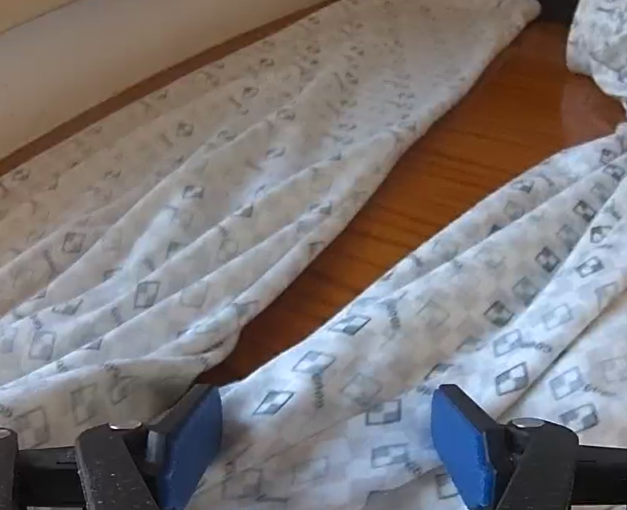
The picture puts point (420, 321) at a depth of 19 centimeters.
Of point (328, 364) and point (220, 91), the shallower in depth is point (328, 364).
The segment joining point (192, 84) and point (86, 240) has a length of 18 centimeters.
